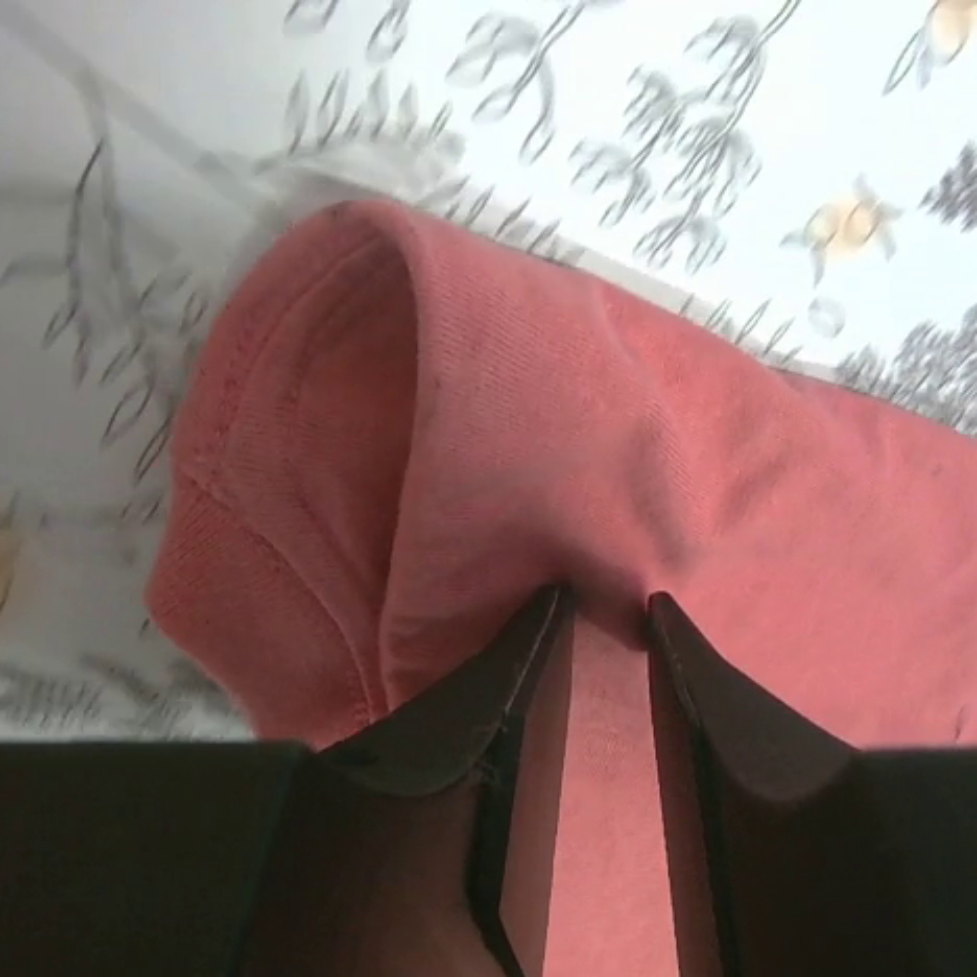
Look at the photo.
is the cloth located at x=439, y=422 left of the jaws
Yes
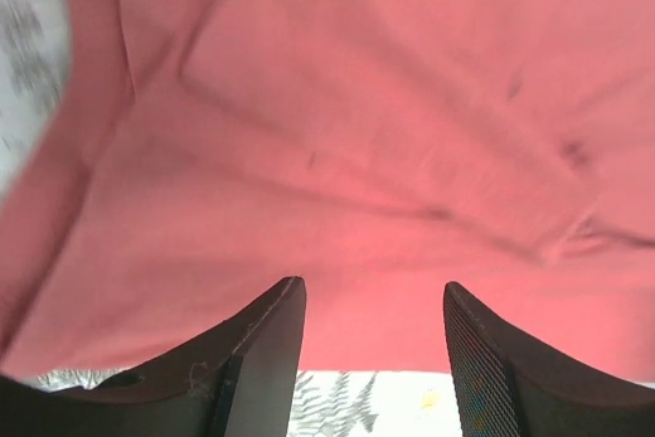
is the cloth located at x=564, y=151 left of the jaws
No
